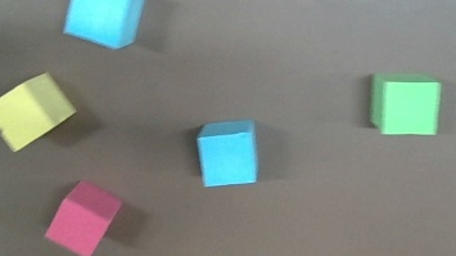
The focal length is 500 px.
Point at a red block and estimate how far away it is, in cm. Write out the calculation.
Location: (89, 209)
Edge pixels: (65, 247), (101, 188)
Size in pixels = √((101 - 65)² + (247 - 188)²) = 69 px
Physical size ≈ 8.2 cm
Depth = focal length × physical size / size in pixels = 500 × 8.2 / 69 = 59.4 cm
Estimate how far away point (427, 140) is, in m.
0.615
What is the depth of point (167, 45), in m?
0.589
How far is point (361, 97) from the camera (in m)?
0.601
